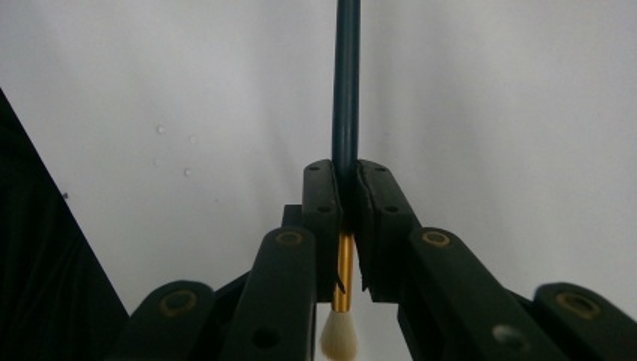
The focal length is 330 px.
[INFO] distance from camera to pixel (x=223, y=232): 154 millimetres
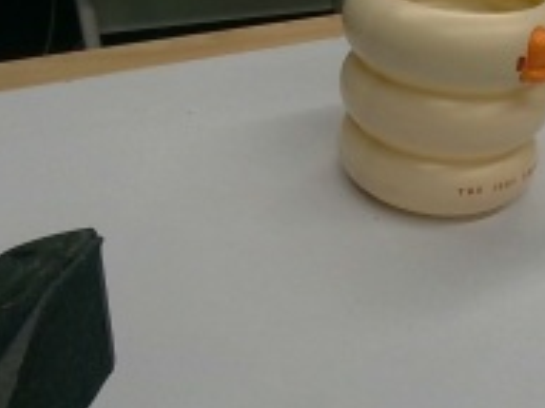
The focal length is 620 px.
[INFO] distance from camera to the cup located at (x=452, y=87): 250 millimetres
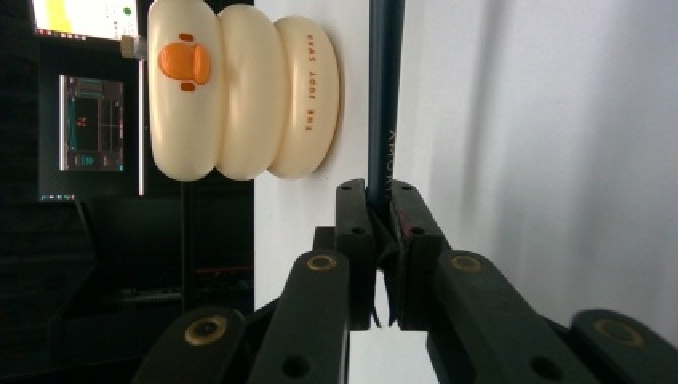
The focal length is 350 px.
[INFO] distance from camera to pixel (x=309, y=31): 191 millimetres
